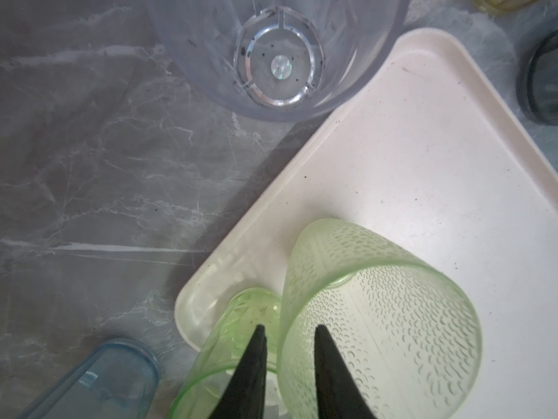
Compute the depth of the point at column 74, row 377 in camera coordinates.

0.166 m

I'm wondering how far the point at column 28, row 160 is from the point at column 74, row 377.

0.142 m

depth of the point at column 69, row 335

0.202 m

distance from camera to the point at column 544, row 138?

0.163 m

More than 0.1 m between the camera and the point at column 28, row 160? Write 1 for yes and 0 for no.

1

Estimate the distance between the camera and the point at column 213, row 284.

0.186 m

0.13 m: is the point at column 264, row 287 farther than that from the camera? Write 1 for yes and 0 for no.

1

